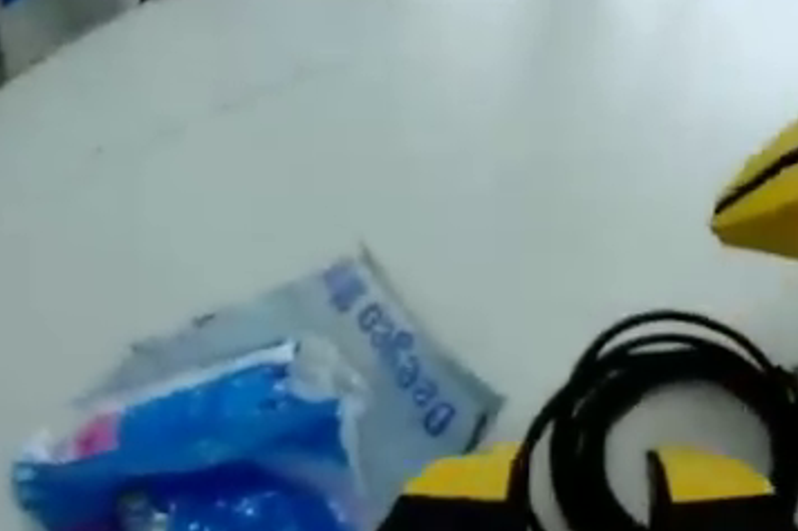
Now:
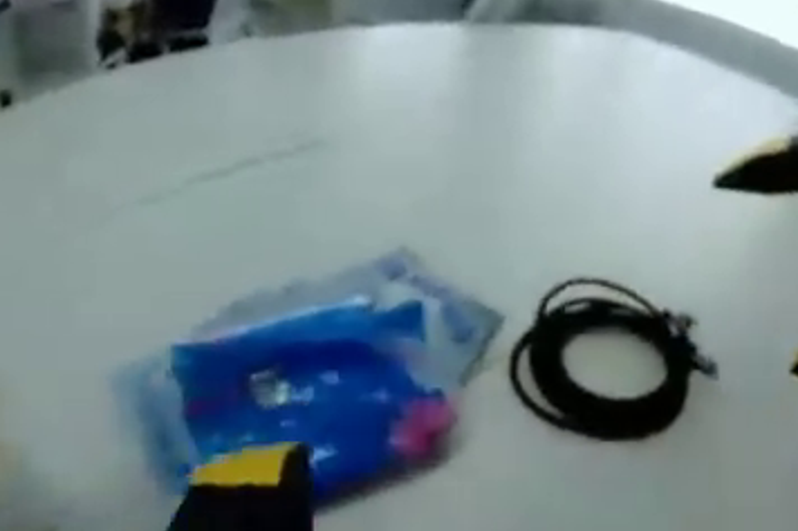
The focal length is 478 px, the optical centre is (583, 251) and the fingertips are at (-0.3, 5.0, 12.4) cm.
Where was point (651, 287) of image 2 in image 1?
[753, 319]
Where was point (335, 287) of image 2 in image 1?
[263, 320]
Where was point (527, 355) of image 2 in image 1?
[548, 443]
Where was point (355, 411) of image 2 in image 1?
out of view
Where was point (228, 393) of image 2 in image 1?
[95, 523]
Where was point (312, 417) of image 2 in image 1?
out of view
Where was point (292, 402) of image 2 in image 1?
out of view
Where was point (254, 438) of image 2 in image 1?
out of view
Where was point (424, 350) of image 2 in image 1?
[346, 476]
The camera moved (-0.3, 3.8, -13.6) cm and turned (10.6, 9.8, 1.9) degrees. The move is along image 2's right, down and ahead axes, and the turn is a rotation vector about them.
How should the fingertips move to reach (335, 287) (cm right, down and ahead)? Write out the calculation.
In image 1: (263, 320)
Lens distortion: too large to triangulate
Depth ≈ 27.0 cm
Right of the camera ≈ -15.6 cm
Down from the camera ≈ 2.3 cm
Offset = (right, down, depth) - fingertips = (-15.6, 2.3, 27.0) - (-0.3, 5.0, 12.4) = (-15.3, -2.7, 14.6) cm
Would closing now pinch that exact spot? no
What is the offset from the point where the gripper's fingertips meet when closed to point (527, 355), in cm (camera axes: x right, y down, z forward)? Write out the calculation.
In image 1: (548, 443)
Lens distortion: small
Without the rotation = (548, 443) rotated by (-10.6, -9.8, -1.9) degrees = (465, 566)
Shift in y = 566 - 355 = 211 px
Pixels from centre = 566 - 251 = 315 px
Depth = (focal length * move down - pixels from centre * move ahead) / shift = (478 * 3.8 - 315 * (-13.6)) / 211 = (1816.4 - (-4284)) / 211 = 6100.4 / 211 = 28.9 cm
Right of the camera ≈ -3.5 cm
Down from the camera ≈ 6.4 cm
Offset = (right, down, depth) - fingertips = (-3.5, 6.4, 28.9) - (-0.3, 5.0, 12.4) = (-3.2, 1.4, 16.5) cm
Would closing now pinch that exact spot? no
